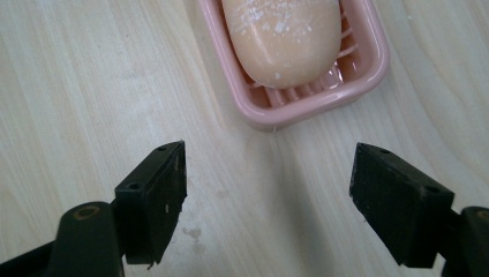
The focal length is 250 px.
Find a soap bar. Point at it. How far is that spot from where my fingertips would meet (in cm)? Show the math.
Where the fingertips would meet: pixel (263, 157), depth ≈ 11.2 cm
Soap bar: pixel (284, 31), depth ≈ 11.8 cm
Forward = object depth - fingertip depth = 11.8 - 11.2 = 0.6 cm
Right of the fingertips ≈ 1.0 cm
Down from the fingertips ≈ -5.9 cm
Distance = √(forward² + right² + down²) = √(0.6² + 1.0² + (-5.9)²) = 6.0 cm
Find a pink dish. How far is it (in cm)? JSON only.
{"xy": [352, 83], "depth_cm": 12.7}
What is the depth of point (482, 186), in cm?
15.1
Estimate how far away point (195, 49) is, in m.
0.166
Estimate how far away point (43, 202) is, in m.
0.173
